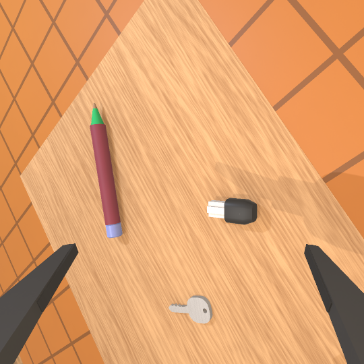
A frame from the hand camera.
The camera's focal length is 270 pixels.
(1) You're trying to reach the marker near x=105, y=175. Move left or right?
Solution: I'd say left.
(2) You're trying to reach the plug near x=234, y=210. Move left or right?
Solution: I'd say right.
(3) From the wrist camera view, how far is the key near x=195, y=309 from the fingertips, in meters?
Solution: approx 0.133 meters
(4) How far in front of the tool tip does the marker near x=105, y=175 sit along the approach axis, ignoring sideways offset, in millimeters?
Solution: 133 millimeters ahead.
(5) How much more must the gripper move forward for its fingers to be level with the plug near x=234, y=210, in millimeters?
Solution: About 64 millimeters.
